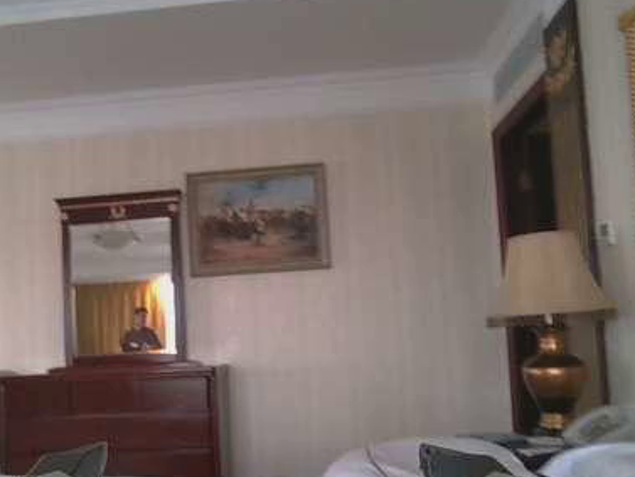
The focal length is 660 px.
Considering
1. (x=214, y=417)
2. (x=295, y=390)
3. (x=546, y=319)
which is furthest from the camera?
(x=295, y=390)

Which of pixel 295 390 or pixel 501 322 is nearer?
pixel 501 322

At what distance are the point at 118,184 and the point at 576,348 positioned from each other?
248.6 centimetres

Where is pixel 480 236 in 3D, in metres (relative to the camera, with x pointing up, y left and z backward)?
(0.001, -0.863, -3.695)

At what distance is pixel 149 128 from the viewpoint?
3760 mm

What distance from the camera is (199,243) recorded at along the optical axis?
3657 millimetres

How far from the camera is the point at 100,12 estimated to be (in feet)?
9.397

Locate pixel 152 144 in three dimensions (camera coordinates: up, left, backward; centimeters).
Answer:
(53.8, 94.4, -374.8)

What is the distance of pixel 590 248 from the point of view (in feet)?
8.415

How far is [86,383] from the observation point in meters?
3.096

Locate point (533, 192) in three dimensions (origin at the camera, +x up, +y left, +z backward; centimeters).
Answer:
(22.0, -107.4, -352.8)

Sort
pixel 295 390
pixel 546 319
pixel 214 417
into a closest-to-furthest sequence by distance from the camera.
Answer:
pixel 546 319 < pixel 214 417 < pixel 295 390

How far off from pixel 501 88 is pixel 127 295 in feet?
7.408

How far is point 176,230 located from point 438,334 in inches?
60.59

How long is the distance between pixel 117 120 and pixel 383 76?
1515 millimetres

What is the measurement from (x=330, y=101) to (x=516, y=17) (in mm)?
1023

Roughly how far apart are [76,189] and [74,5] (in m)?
1.162

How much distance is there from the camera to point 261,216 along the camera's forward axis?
368.8cm

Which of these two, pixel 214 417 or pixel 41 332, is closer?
pixel 214 417

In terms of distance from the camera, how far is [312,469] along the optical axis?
3.456m

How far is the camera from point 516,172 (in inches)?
141.57

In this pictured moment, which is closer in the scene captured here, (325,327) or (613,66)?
(613,66)

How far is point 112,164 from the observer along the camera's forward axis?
12.223 ft
